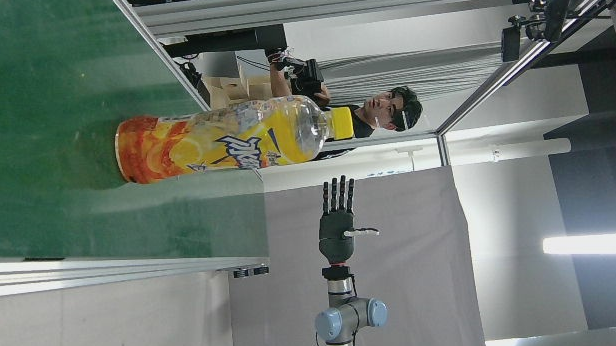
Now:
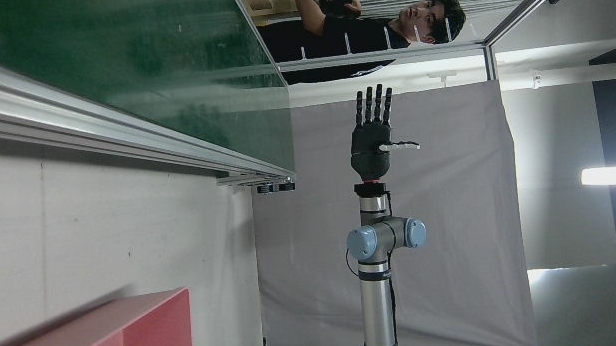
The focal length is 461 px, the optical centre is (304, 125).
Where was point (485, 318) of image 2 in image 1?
out of view
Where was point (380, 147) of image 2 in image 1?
[344, 233]
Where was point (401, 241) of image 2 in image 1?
[364, 321]
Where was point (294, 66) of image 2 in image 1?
hidden
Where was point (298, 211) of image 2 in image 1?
[272, 291]
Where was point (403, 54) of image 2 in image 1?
[366, 142]
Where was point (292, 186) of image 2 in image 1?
[266, 269]
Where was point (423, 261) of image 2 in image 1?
[390, 338]
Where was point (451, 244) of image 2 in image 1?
[415, 320]
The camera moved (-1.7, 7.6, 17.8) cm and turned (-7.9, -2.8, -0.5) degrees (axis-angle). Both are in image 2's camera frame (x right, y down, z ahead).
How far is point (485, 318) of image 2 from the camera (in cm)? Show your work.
In image 1: out of view, so can't triangulate
Estimated depth ~ 156.5 cm
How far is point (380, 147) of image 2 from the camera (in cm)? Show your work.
In image 1: (344, 233)
Lens distortion: small
Without the rotation = (344, 233) rotated by (7.9, 2.8, 0.5) degrees = (365, 168)
Parallax in y = 168 - 147 = 21 px
Pixels from centre = 168 - 125 = 43 px
Depth = (focal length * move down - pixels from centre * move ahead) / parallax = (461 * 7.6 - 43 * 17.8) / 21 = (3503.6 - 765.4) / 21 = 2738.2 / 21 = 130.4 cm
